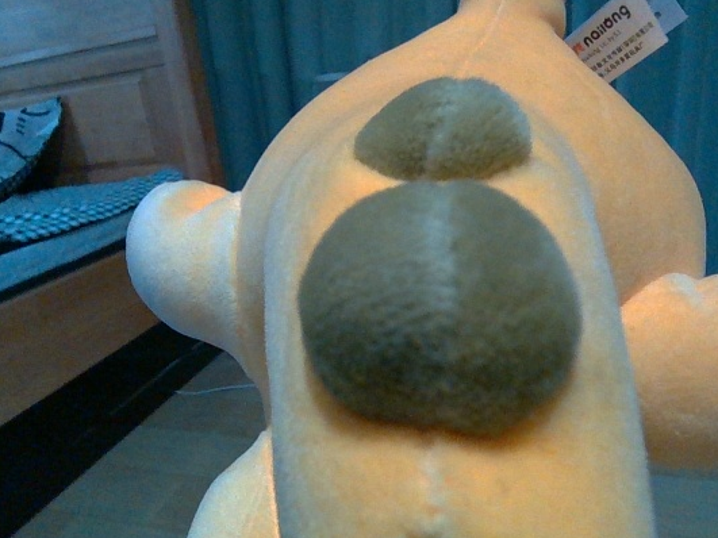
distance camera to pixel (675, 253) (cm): 11.7
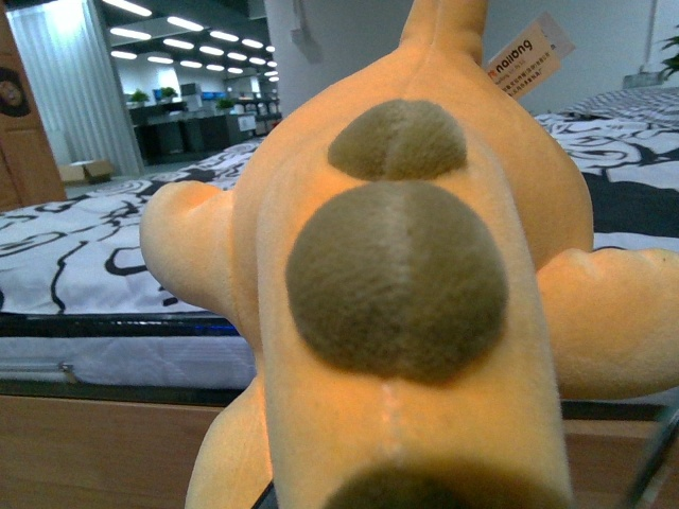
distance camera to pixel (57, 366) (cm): 39.1
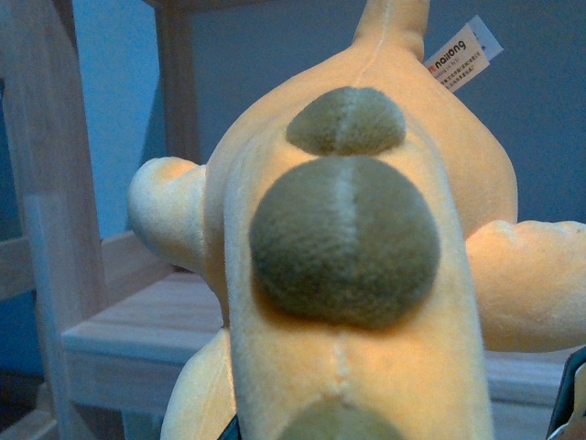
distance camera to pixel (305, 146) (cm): 7.3
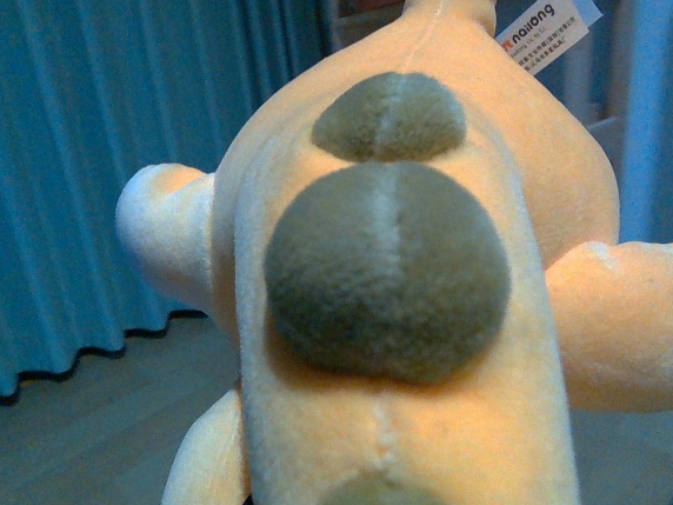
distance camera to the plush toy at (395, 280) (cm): 7.3
